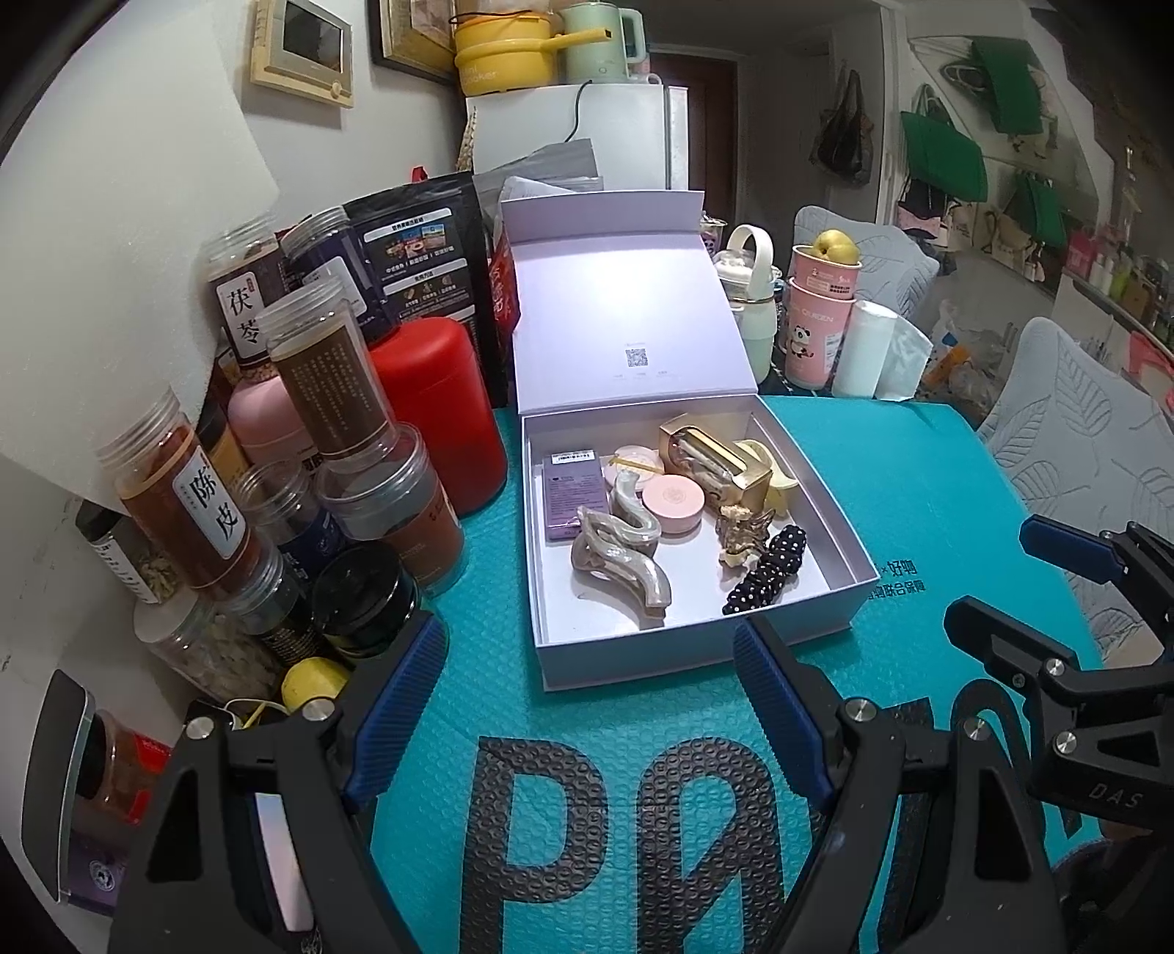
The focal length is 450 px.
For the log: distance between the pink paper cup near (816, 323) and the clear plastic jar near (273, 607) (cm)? Approximately 58.7 cm.
